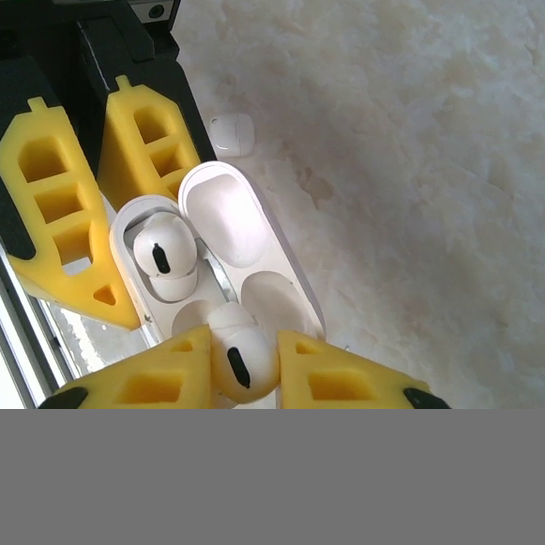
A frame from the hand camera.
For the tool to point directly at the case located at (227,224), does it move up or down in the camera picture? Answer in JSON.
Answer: {"value": "up"}
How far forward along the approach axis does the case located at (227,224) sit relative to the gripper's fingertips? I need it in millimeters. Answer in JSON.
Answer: {"value_mm": 16}
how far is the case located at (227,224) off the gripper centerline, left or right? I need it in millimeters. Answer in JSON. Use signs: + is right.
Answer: {"right_mm": -5}
